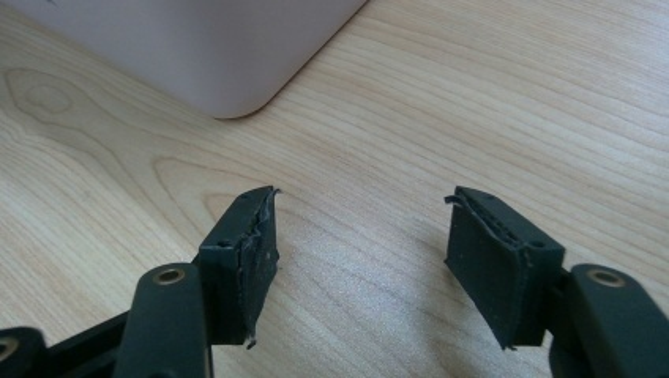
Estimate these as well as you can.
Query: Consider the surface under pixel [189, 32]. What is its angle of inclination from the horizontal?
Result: 83°
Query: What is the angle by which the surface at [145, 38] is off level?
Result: 88°
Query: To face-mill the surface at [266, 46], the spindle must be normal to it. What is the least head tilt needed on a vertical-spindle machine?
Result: 87°
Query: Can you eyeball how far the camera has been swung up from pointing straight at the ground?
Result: 29°
